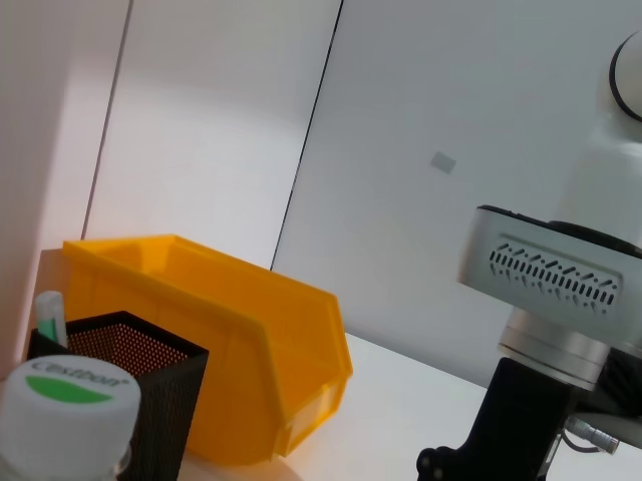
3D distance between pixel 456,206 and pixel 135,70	17.6 inches
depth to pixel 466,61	30.7 inches
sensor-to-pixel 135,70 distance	20.6 inches
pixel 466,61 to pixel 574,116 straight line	5.8 inches
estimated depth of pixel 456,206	31.5 inches
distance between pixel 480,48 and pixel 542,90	3.6 inches
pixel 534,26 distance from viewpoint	29.4 inches
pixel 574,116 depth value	29.2 inches
